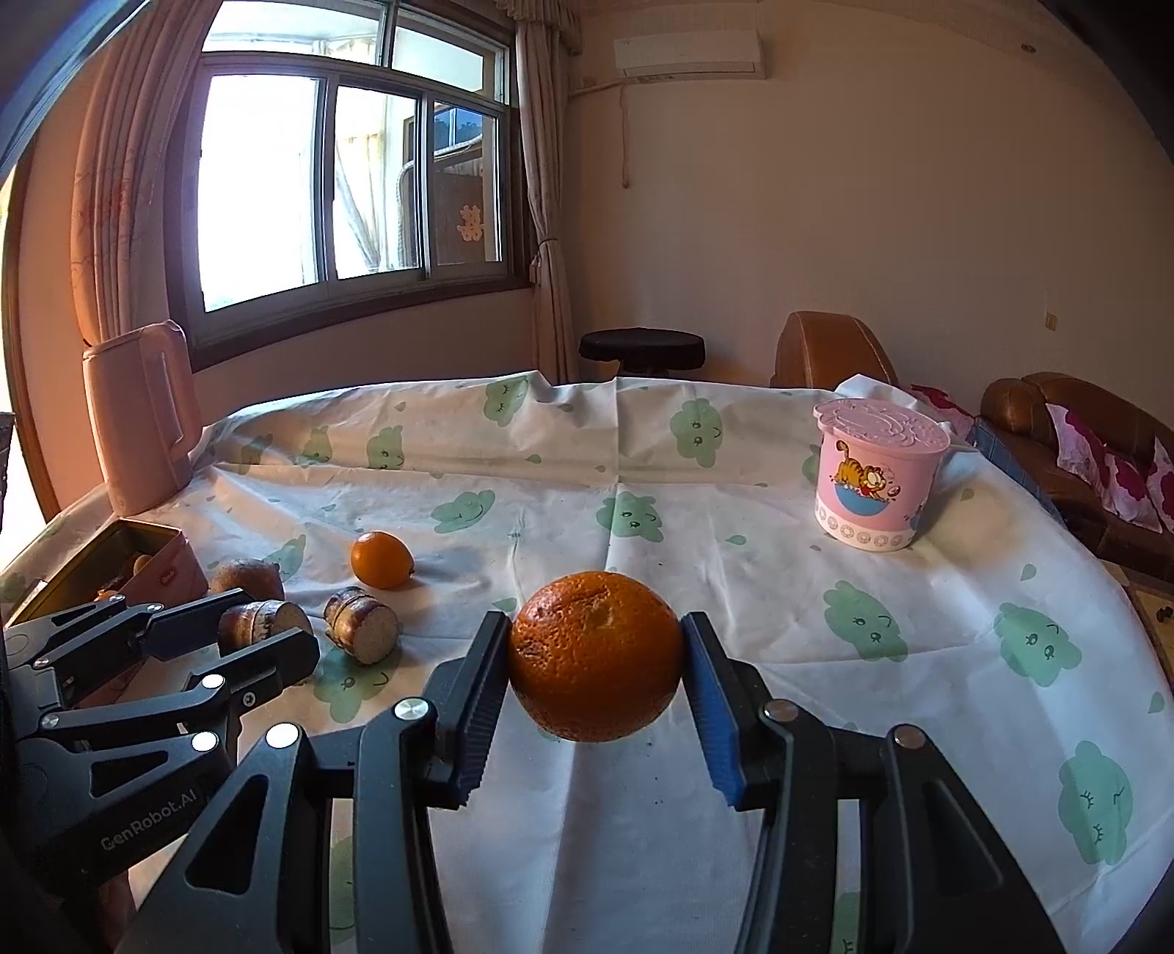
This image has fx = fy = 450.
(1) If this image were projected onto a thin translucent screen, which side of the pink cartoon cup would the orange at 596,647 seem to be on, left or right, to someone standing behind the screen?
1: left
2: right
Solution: 2: right
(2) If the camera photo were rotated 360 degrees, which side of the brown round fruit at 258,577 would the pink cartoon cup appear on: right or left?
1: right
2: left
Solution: 1: right
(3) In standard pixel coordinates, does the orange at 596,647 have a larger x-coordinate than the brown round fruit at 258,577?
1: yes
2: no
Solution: 1: yes
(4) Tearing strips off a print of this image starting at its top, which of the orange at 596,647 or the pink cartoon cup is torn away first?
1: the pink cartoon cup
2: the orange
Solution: 1: the pink cartoon cup
